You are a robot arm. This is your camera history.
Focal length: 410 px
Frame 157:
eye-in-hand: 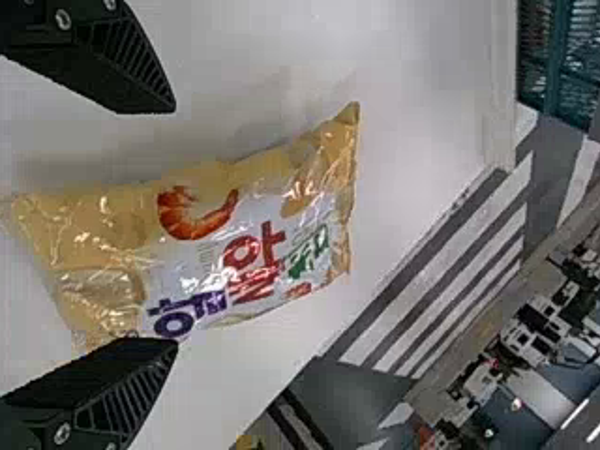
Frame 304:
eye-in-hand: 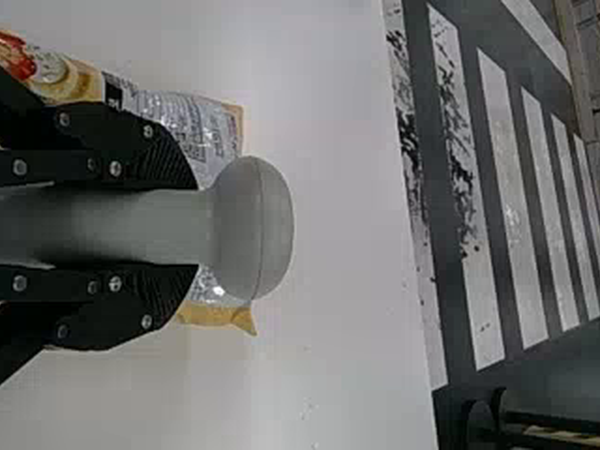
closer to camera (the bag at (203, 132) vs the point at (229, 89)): bag at (203, 132)
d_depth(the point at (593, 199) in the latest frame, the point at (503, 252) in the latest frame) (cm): 234.2
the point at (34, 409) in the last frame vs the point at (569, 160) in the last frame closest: point at (34, 409) in the last frame
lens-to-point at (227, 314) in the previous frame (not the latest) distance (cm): 32.1
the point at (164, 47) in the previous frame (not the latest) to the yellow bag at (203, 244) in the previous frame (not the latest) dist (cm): 12.0
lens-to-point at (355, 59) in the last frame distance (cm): 53.4
